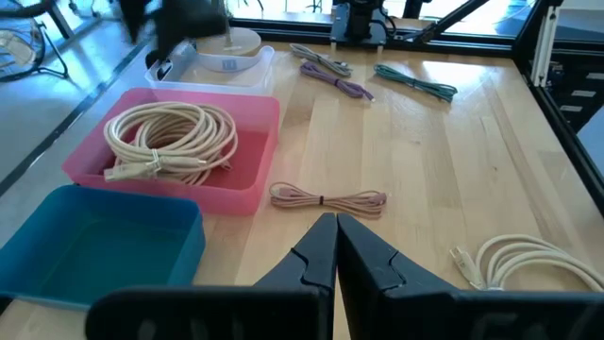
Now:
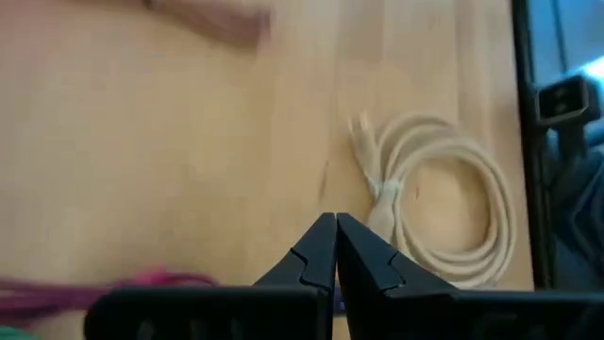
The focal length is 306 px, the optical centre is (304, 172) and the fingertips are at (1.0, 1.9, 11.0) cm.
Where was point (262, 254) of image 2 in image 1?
out of view
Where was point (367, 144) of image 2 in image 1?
[467, 261]
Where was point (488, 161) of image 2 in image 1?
[583, 267]
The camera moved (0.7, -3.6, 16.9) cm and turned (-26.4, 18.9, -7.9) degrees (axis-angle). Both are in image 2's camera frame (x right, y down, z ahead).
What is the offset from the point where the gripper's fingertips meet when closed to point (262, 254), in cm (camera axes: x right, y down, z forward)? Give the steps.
Match in image 1: out of view, so can't triangulate
Estimated depth ≈ 20.9 cm
Right of the camera = (x − centre x) × depth ÷ focal length = (262 − 304) × 20.9 ÷ 306 = -2.9 cm
Down from the camera = (y − centre y) × depth ÷ focal length = (254 − 172) × 20.9 ÷ 306 = 5.6 cm
Offset = (right, down, depth) − fingertips = (-2.9, 5.6, 20.9) − (1.0, 1.9, 11.0) = (-3.9, 3.7, 9.9) cm
Between the fingers? no
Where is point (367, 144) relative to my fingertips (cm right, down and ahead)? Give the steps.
Match in image 1: (467, 261)
Lens distortion: small
Corrected for the turn = (467, 261) rotated by (26.4, -18.9, 7.9) degrees = (347, 127)
Shift in x = 347 − 367 = -20 px
Pixels from centre = 347 − 304 = 43 px
Depth = (focal length × move right − pixels from centre × move ahead) ÷ shift = (306 × 0.7 − 43 × 16.9) ÷ (-20) = (214.2 − 726.7) ÷ (-20) = -512.5 ÷ (-20) = 25.6 cm
Right of the camera = (x − centre x) × depth ÷ focal length = (367 − 304) × 25.6 ÷ 306 = 5.3 cm
Down from the camera = (y − centre y) × depth ÷ focal length = (144 − 172) × 25.6 ÷ 306 = -2.3 cm
Offset = (right, down, depth) − fingertips = (5.3, -2.3, 25.6) − (1.0, 1.9, 11.0) = (4.3, -4.2, 14.6) cm
Between the fingers? no
